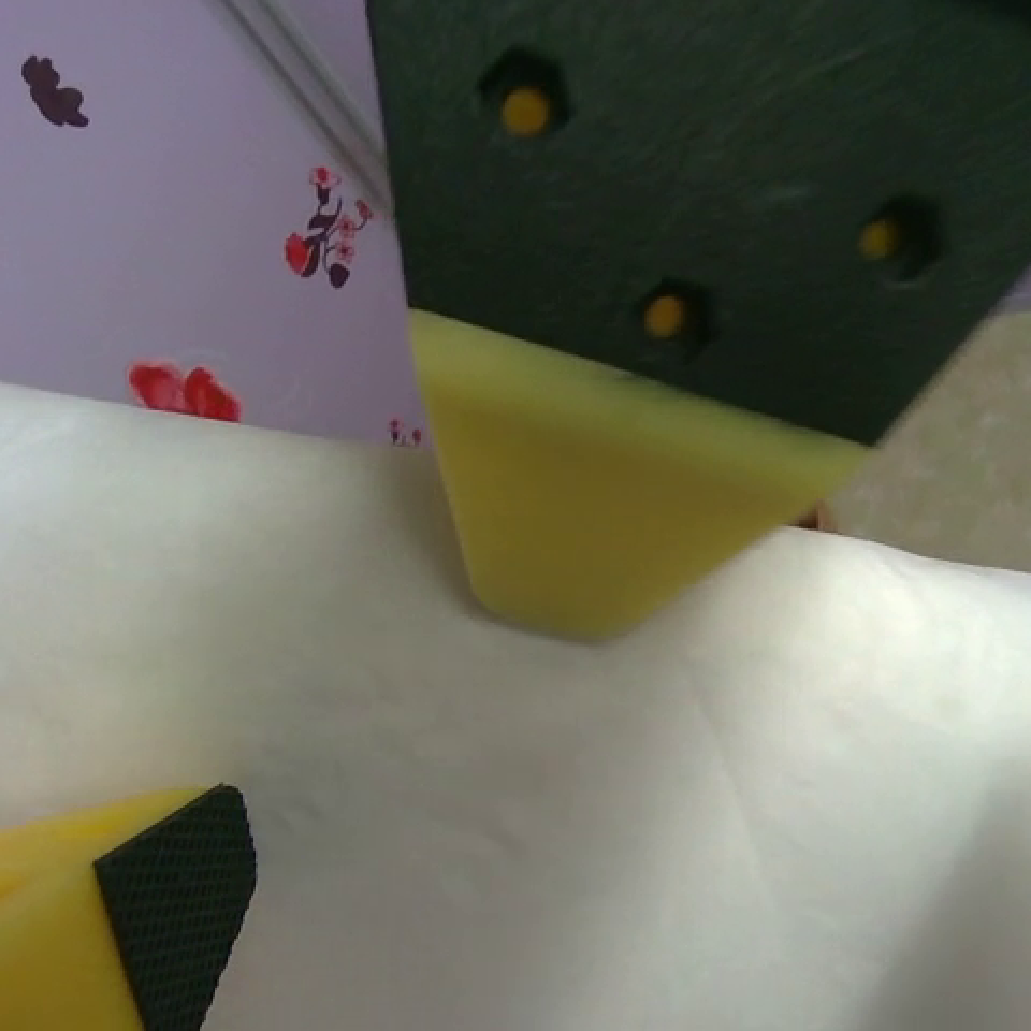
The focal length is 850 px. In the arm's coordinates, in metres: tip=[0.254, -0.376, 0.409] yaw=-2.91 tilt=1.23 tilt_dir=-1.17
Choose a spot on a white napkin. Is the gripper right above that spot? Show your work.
White napkin: at (776, 810)
Where the gripper would land: (710, 824)
Offset right in the image ≈ 0.008 m
Offset up in the image ≈ 0.002 m
Image right, in the arm's axes = (cos(yaw), sin(yaw)) = (cos(-2.91), sin(-2.91)) = (-0.973, -0.230)
Image up, in the arm's axes = (-sin(yaw), cos(yaw)) = (0.230, -0.973)
Move = offset right · image right + offset up · image up = 0.008 · (-0.973, -0.230) + 0.002 · (0.230, -0.973) = (-0.007, -0.004) m
Goal = tip + move = (0.254, -0.376) + (-0.007, -0.004) = (0.247, -0.380) m
Length of the move = √((-0.007)² + (-0.004)²) = 0.008 m
Lined up (within 0.02 m)? 0.008 < 0.02, so yes
